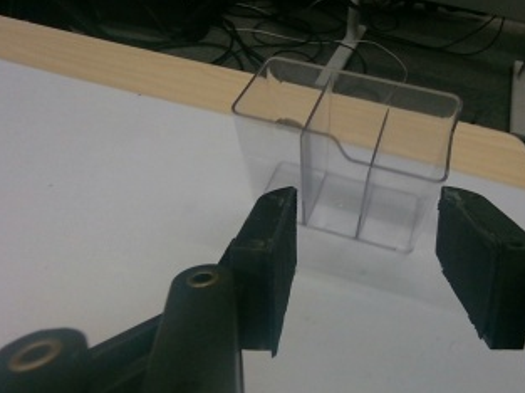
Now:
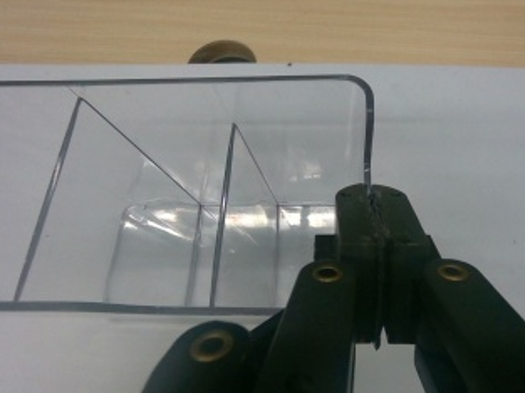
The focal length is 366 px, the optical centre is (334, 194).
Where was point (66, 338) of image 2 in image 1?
[134, 258]
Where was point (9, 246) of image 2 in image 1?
[119, 196]
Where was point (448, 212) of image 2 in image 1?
[408, 250]
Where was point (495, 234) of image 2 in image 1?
[437, 271]
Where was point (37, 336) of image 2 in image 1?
[117, 252]
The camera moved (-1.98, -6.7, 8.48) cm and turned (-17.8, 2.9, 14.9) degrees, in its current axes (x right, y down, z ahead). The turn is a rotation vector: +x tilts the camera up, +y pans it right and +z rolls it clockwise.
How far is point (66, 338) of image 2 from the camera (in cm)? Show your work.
Same point in image 1: (134, 258)
Lens distortion: small
Without the rotation = (134, 258) rotated by (17.8, -2.9, -14.9) degrees = (124, 197)
Shift in y = 197 - 338 = -141 px
Pixels from centre = 197 - 194 = 3 px
Depth = (focal length * move down - pixels from centre * move ahead) / shift = (366 * (-6.7) - 3 * 8.48) / (-141) = (-2452.2 - 25.44) / (-141) = -2477.64 / (-141) = 17.6 cm
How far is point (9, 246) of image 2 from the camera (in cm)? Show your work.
Same point in image 1: (119, 196)
Lens distortion: small
Without the rotation = (119, 196) rotated by (17.8, -2.9, -14.9) degrees = (81, 141)
Shift in y = 141 - 246 = -105 px
Pixels from centre = 141 - 194 = -53 px
Depth = (focal length * move down - pixels from centre * move ahead) / shift = (366 * (-6.7) - (-53) * 8.48) / (-105) = (-2452.2 - (-449.44)) / (-105) = -2002.76 / (-105) = 19.1 cm
